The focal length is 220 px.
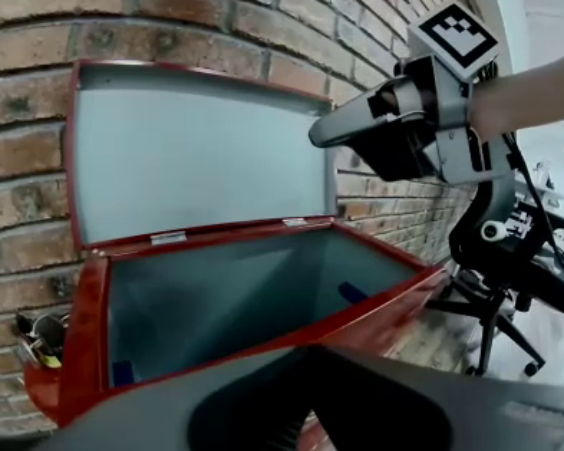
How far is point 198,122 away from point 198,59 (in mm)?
83

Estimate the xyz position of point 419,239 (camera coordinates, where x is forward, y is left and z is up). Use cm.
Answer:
(87.2, -62.7, -5.5)

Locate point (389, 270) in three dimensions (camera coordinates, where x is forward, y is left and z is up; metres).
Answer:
(0.262, -0.143, -0.059)

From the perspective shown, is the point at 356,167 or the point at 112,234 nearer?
the point at 112,234

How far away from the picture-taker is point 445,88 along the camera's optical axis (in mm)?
132

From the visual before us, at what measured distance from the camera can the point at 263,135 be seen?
30.2 cm

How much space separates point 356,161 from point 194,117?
0.34m

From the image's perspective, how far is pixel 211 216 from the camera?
276 mm

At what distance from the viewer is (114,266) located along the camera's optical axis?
0.666 feet

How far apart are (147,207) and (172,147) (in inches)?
3.02

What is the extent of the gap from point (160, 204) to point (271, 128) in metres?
0.19

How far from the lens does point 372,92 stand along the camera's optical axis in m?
0.16

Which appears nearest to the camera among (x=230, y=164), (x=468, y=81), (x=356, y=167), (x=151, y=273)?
(x=468, y=81)

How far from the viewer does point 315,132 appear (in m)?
0.20

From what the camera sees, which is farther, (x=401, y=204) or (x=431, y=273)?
(x=401, y=204)

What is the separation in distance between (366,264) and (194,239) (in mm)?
234

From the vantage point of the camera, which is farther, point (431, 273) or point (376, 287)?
point (376, 287)

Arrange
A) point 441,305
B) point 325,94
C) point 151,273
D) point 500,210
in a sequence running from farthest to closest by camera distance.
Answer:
point 441,305, point 500,210, point 325,94, point 151,273

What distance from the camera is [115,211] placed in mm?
212

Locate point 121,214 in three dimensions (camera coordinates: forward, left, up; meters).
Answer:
(0.216, 0.179, 0.014)

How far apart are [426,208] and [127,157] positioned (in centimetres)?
97.4

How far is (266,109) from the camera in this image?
0.983ft

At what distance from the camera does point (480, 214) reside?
23.39 inches
